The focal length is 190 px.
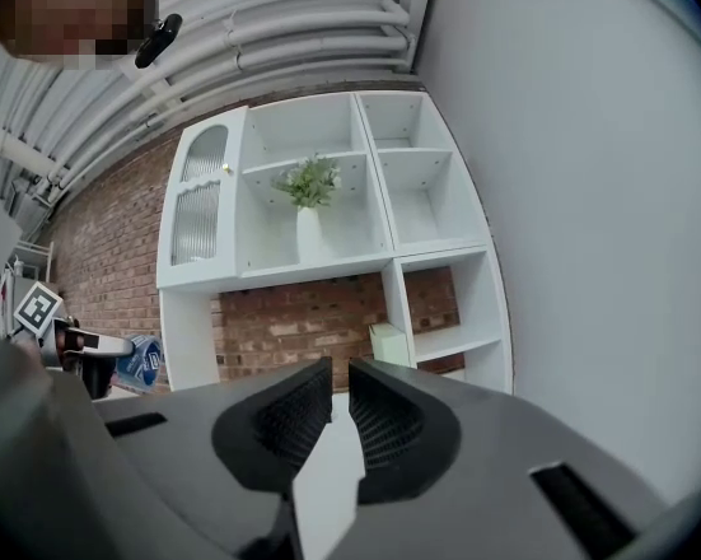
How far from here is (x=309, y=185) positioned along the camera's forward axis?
487 mm

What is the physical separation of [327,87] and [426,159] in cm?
106.3

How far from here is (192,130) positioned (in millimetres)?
495

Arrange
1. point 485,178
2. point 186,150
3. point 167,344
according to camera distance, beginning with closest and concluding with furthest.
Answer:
point 167,344, point 186,150, point 485,178

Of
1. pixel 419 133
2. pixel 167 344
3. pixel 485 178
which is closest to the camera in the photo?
pixel 167 344

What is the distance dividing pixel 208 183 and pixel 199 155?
0.170 metres

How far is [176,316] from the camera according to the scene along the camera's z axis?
0.490 metres

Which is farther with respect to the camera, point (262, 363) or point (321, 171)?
point (262, 363)

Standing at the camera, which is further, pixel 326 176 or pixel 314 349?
pixel 314 349

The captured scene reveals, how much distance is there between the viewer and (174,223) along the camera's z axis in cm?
45.8

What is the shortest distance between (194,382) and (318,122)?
1.117 m

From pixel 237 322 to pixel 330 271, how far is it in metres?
0.522

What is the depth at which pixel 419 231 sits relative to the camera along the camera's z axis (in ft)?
2.457

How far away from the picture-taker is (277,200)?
67.3cm

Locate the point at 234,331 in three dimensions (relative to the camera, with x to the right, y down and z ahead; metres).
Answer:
(-0.503, 0.234, 0.749)

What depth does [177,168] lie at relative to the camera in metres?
0.473

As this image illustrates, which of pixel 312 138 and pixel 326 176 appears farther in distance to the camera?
pixel 312 138

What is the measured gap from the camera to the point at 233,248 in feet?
1.455

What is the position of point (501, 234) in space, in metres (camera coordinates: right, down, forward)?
(0.726, -0.203, 0.773)

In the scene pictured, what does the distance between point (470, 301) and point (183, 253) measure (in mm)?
926

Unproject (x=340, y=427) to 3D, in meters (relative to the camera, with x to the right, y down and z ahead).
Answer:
(-0.029, 0.502, 0.572)

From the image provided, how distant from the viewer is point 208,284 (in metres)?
0.484

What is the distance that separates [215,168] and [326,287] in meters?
0.597
